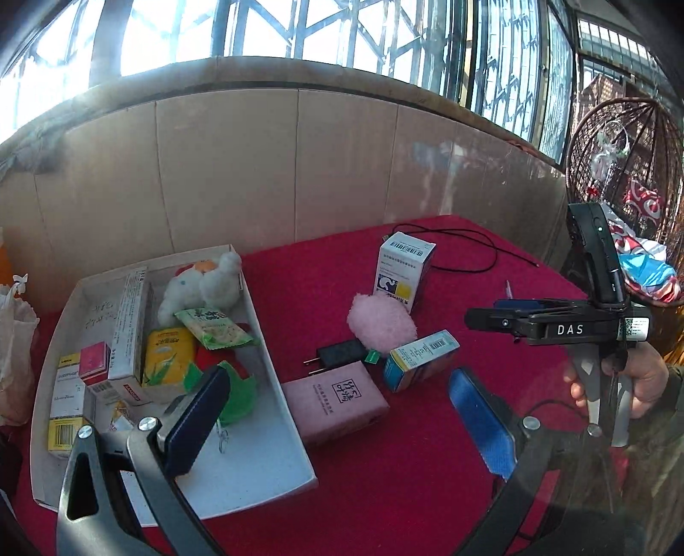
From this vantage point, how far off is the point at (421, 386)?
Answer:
0.230 m
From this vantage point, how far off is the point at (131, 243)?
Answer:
0.276 m
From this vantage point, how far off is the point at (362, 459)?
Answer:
0.172 m
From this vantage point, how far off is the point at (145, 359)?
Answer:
0.181 m
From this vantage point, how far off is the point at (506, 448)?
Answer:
0.057 m
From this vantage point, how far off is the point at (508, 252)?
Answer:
0.475 m
